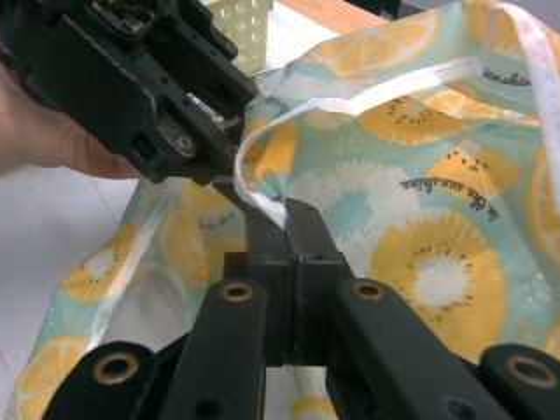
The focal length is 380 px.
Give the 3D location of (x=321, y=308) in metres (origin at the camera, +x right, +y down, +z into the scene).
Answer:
(0.009, 0.022, 0.085)

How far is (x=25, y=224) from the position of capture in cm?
25.5

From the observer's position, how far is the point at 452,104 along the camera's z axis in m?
0.169

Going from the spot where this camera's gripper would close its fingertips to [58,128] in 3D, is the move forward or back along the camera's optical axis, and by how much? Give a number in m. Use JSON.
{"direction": "forward", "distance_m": 0.021}

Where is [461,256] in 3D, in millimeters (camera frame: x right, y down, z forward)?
(76, 20, 168)

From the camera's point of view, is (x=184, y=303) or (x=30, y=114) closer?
(x=30, y=114)

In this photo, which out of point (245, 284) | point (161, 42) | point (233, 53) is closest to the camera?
point (245, 284)

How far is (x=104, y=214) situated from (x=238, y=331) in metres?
0.233

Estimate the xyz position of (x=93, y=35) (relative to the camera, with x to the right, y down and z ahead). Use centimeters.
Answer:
(-5.4, -5.1, 10.5)

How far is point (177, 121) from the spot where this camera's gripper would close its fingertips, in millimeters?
52

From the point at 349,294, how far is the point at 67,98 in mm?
99

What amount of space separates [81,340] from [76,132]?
9.5cm

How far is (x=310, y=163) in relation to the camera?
0.546ft

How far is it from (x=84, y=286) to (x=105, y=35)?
0.122m

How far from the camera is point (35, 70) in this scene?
0.349ft

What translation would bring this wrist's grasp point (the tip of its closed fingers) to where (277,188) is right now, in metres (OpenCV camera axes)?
(0.001, -0.014, 0.022)

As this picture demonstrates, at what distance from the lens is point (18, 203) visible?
0.266 meters

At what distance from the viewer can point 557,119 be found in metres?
0.118

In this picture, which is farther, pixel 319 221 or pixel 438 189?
pixel 438 189

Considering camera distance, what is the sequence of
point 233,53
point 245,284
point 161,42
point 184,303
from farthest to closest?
point 184,303
point 233,53
point 161,42
point 245,284

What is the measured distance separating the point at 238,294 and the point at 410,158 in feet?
0.395

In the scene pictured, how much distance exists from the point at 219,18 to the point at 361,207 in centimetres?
22.5

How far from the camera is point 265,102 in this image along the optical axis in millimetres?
156

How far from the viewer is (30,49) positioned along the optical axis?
10.4cm

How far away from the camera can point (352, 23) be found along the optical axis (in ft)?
1.552

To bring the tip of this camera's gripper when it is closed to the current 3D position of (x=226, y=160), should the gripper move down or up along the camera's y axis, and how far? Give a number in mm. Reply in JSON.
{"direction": "up", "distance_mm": 23}

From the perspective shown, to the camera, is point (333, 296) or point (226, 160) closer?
point (333, 296)
